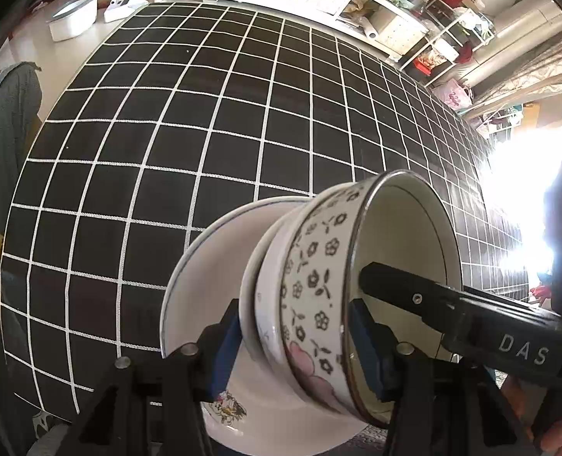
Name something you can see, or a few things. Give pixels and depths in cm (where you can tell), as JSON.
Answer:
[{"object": "white grid", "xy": [199, 144], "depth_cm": 17.2}, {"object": "cartoon-print plate", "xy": [223, 291]}]

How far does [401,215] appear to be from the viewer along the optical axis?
13.8 centimetres

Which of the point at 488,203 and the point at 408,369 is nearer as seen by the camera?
the point at 408,369

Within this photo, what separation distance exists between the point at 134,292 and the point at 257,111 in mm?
180

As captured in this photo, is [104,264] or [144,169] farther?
[144,169]

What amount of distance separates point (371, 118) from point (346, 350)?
0.276 meters

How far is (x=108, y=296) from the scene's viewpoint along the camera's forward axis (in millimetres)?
122

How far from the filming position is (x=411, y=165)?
0.859 feet

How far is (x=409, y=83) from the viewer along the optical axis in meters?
0.348

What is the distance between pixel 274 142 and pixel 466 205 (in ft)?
1.074

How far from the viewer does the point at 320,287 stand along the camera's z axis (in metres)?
0.075

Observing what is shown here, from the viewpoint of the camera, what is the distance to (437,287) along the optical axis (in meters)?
0.088

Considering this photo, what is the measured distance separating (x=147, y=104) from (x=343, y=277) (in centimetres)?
20.9

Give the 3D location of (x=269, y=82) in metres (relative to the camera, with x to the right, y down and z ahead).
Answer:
(-0.015, -0.153, 0.216)

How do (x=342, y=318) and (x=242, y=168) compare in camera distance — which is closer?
(x=342, y=318)

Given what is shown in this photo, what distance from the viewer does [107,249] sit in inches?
5.10

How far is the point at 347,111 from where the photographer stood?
24.4 cm

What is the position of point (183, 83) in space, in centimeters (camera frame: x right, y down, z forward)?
(-9.4, -13.9, 18.2)
